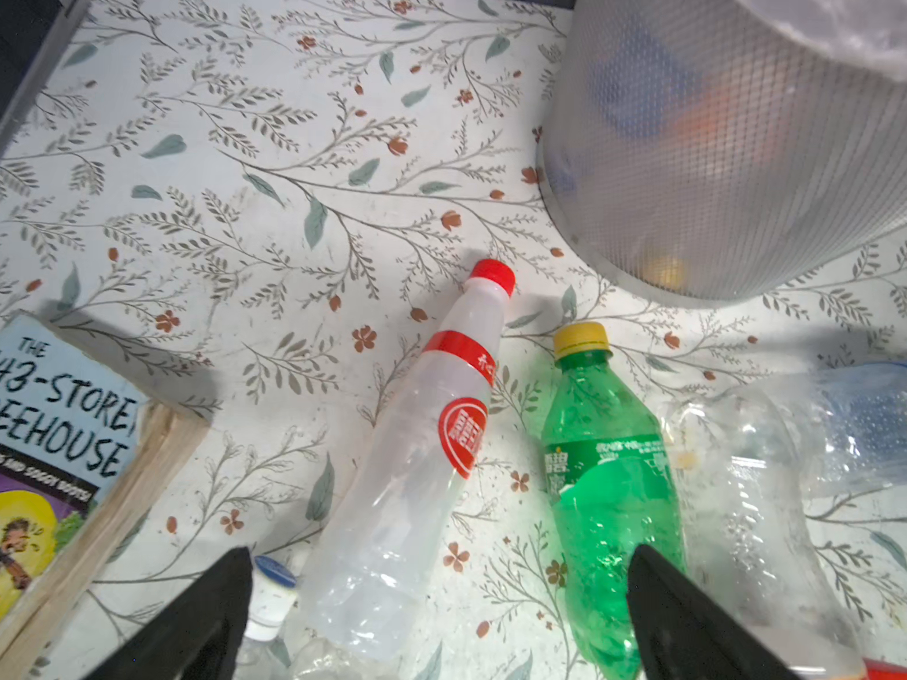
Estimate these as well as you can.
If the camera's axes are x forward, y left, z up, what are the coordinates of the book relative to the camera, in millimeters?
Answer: (202, 205, -52)
